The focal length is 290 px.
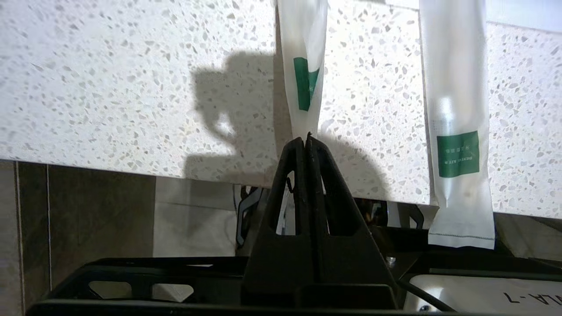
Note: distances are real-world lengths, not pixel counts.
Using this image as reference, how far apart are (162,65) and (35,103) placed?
0.084 metres

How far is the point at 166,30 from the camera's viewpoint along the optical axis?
0.174 metres

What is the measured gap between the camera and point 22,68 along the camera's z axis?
6.87 inches

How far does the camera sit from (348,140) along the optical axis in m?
0.196

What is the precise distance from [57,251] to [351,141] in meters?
0.644

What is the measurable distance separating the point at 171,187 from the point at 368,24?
1042 mm

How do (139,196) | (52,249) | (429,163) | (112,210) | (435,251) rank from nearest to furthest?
(429,163) < (435,251) < (52,249) < (112,210) < (139,196)

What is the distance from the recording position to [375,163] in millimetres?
201

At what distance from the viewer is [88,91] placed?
0.180 meters

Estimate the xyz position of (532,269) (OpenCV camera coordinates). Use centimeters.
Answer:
(25.3, 10.9, 28.9)

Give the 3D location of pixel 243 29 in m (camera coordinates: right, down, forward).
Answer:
(-0.023, -0.082, 0.176)

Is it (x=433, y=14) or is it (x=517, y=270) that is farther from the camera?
(x=517, y=270)

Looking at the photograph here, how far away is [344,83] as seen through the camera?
187 millimetres

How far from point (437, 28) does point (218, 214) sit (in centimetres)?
103.7

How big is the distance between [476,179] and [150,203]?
1060 mm

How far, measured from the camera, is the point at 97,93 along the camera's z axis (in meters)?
0.180

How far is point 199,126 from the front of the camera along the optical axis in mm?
188

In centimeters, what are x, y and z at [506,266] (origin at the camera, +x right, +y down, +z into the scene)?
(22.6, 10.5, 28.6)

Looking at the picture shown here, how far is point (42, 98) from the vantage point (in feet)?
0.587

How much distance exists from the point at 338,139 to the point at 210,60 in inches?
3.83

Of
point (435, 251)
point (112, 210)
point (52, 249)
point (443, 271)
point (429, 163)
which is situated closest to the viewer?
point (429, 163)

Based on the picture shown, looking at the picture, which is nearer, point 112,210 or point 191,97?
point 191,97
